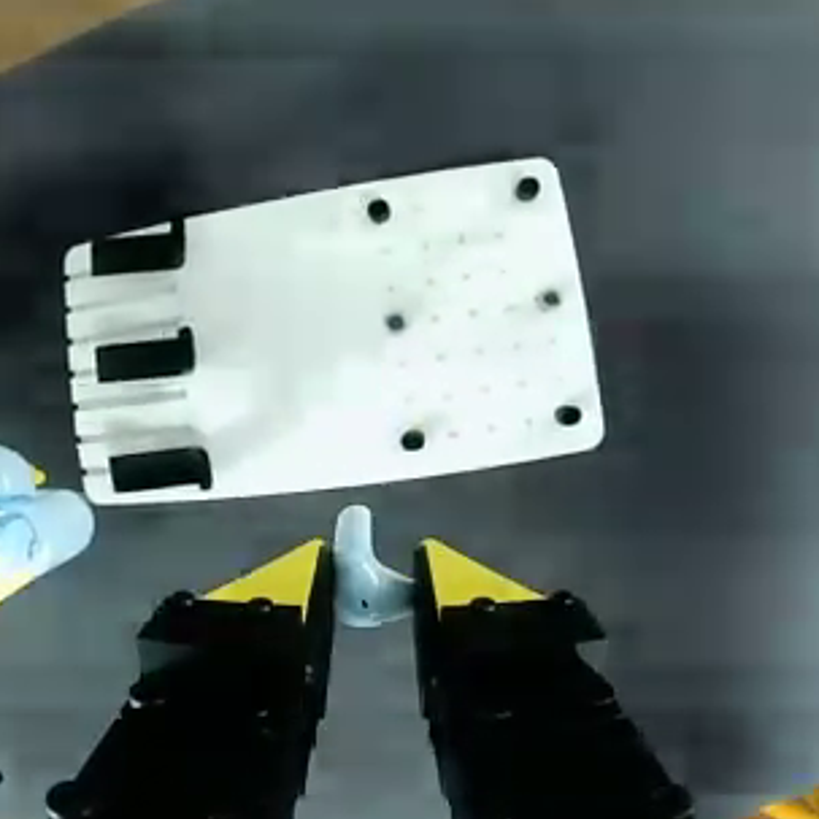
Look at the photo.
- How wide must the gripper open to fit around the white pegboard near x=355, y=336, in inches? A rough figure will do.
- 6 inches
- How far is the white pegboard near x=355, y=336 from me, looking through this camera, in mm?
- 298 millimeters
